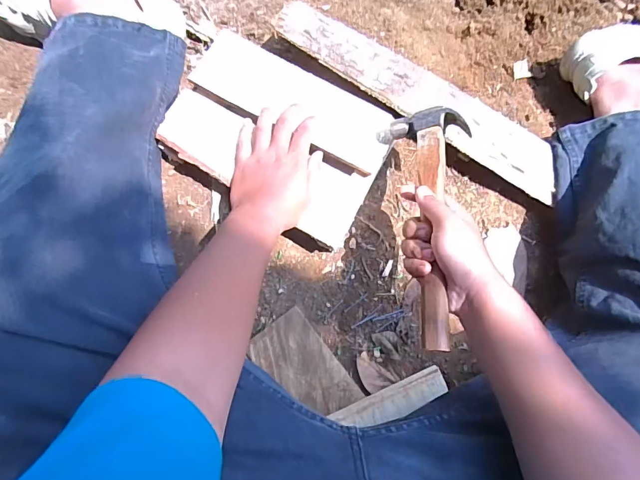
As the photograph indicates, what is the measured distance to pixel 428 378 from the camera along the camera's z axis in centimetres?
49.6

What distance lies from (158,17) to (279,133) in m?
0.262

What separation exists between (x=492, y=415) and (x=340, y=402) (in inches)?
7.69

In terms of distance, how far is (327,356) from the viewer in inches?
20.45

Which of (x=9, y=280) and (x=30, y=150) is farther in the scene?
(x=30, y=150)

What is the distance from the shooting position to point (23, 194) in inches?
13.52

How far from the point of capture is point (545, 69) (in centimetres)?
65.6

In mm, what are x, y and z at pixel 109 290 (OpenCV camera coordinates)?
(-184, 44, 349)

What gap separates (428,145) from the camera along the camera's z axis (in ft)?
1.512

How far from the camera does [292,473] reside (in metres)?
0.317

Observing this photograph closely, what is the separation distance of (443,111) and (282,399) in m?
0.358

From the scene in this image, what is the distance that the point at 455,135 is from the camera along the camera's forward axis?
1.786 feet

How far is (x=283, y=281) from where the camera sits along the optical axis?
542 millimetres

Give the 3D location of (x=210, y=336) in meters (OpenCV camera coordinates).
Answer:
(-0.075, 0.066, 0.276)

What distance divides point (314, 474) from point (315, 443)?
0.083ft

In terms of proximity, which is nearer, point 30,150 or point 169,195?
point 30,150

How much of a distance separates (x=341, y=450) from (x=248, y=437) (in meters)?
0.085

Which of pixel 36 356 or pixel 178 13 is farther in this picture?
pixel 178 13

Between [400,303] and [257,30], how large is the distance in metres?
0.483

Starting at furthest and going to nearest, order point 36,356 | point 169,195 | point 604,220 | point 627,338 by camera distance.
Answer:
point 169,195 > point 604,220 > point 627,338 > point 36,356

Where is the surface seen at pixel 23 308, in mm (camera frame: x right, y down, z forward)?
(-221, 51, 298)

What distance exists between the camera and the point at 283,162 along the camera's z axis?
1.555ft

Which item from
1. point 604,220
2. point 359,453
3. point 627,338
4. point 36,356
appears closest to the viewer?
point 36,356
